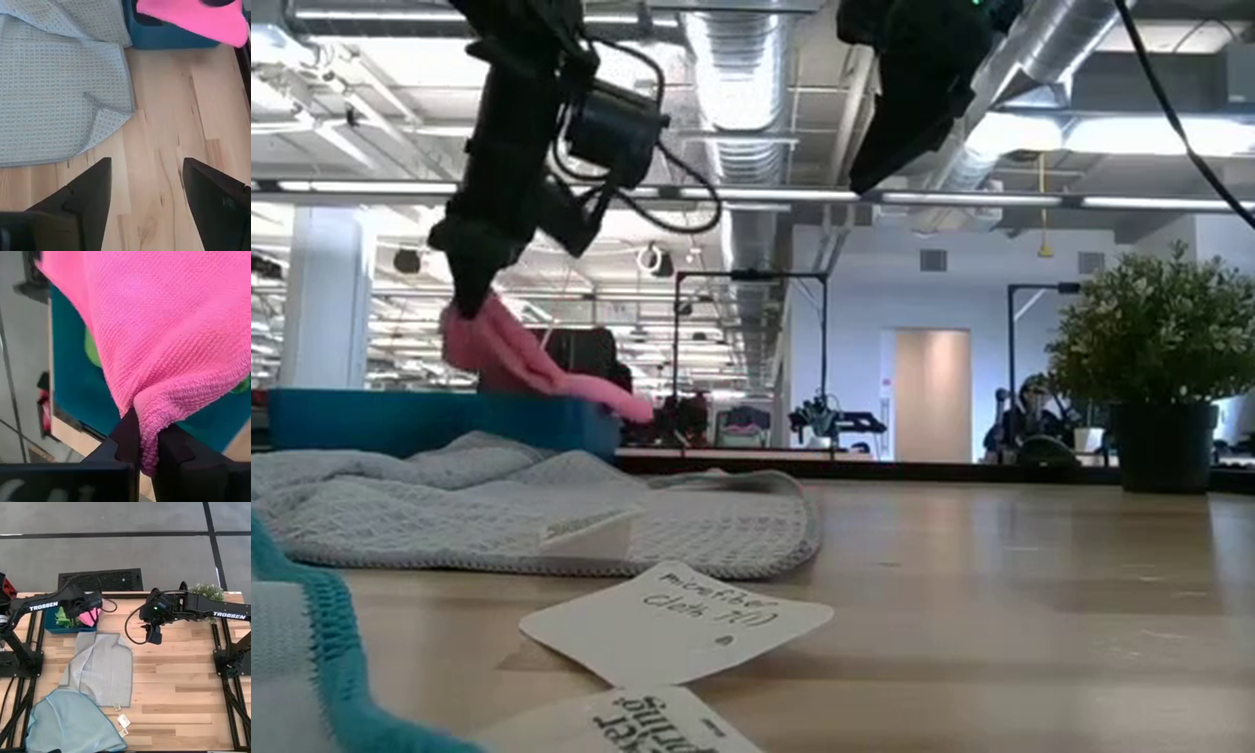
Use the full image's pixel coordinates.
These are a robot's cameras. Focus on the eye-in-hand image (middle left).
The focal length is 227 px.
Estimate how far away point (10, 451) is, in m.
3.316
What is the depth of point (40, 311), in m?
1.497
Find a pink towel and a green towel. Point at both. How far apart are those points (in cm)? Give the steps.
Pink towel: at (149, 418), depth ~ 8.5 cm
Green towel: at (92, 355), depth ~ 26.1 cm
Offset in the image plane ~ 6.0 cm
Depth offset = 26.1 - 8.5 = 17.6 cm
Total distance = sqrt(offset in the image plane**2 + depth offset**2) = sqrt(6.0**2 + 17.6**2) = 18.6 cm
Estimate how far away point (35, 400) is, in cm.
216.7
